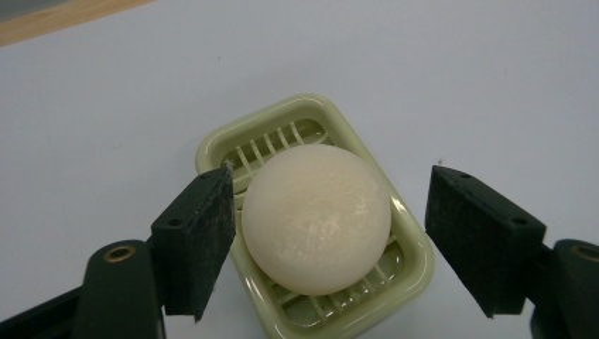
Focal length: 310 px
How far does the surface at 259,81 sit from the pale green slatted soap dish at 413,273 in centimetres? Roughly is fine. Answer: Around 16 centimeters
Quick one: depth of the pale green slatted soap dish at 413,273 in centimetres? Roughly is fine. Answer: Around 14 centimeters
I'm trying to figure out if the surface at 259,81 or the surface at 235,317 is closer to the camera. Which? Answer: The surface at 235,317
